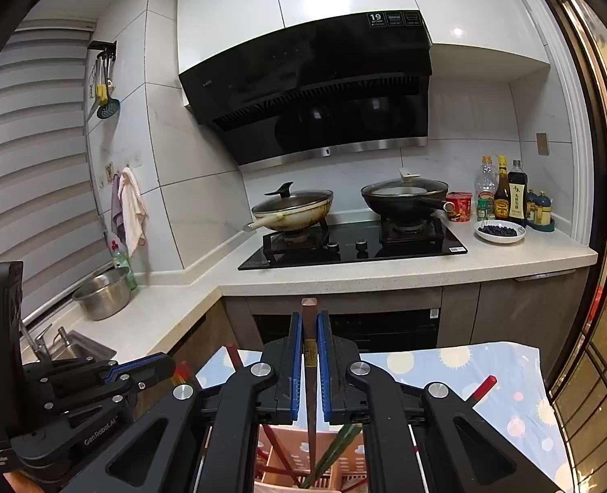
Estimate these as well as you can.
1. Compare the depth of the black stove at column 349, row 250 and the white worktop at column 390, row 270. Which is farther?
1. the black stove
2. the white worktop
1
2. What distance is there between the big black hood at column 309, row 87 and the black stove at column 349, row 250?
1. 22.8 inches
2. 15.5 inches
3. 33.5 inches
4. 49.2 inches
1
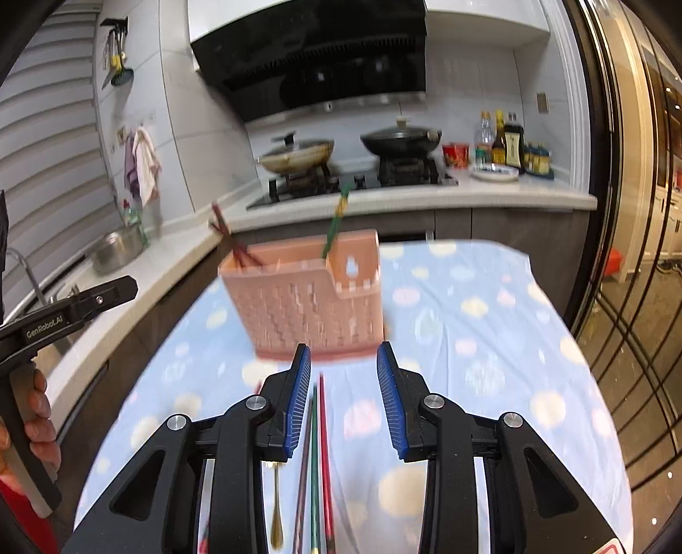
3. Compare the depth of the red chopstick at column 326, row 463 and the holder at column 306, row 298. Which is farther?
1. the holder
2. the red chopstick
1
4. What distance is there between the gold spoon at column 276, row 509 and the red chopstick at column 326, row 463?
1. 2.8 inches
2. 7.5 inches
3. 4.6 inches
1
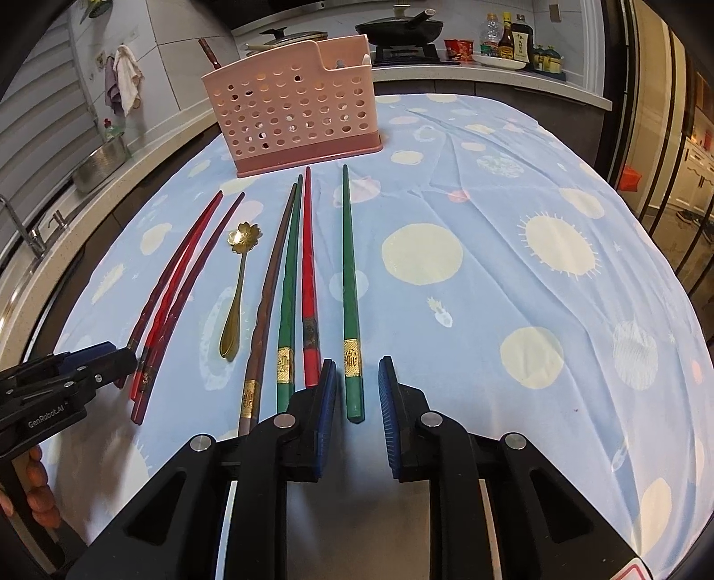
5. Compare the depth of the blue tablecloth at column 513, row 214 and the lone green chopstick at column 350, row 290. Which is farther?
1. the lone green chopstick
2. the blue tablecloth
2
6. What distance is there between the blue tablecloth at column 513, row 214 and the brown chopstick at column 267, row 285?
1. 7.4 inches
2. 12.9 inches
1
